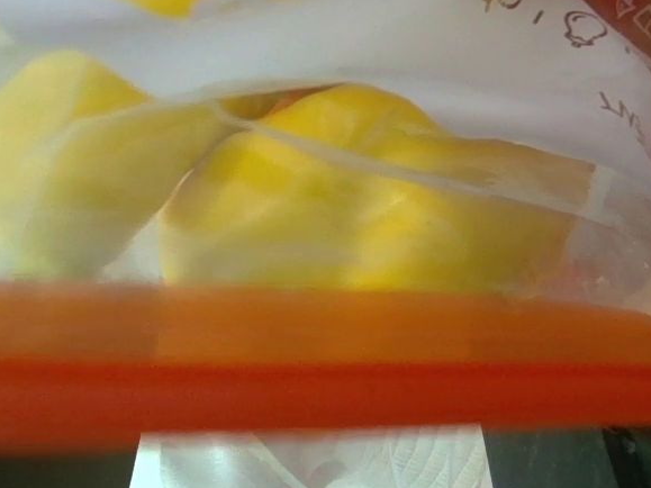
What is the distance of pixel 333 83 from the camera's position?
118 mm

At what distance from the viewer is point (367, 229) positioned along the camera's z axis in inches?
4.60

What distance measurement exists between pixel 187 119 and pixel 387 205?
3.6 centimetres

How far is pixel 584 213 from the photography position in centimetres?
12.8

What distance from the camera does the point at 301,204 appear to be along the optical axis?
0.118 metres

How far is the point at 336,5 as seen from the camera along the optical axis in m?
0.114

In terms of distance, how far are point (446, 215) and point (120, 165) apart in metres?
0.055

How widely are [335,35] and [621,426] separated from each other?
0.234 feet

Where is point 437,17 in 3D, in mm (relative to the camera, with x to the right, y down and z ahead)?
(18, -37, 116)

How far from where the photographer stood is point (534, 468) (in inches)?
4.20

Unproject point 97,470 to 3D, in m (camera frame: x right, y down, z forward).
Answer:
(-0.036, 0.035, 0.113)

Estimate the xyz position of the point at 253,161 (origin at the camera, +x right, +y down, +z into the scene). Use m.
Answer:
(-0.012, -0.014, 0.119)

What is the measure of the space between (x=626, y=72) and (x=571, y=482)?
7.4cm

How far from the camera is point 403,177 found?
11.7 centimetres

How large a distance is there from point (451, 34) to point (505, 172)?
0.024 meters

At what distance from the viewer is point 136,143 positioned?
4.77 inches

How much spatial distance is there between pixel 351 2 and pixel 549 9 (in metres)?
0.034

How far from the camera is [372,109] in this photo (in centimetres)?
11.8
